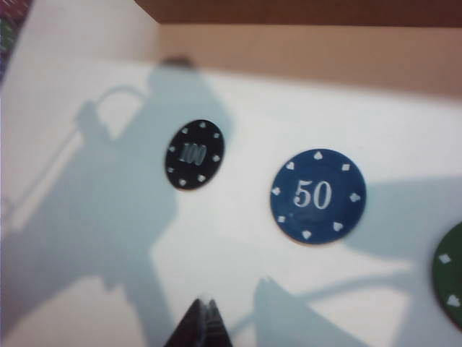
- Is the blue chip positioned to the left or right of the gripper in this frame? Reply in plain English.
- The answer is right.
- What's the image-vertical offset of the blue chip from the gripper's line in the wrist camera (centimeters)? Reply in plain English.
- It's 0.6 centimetres up.
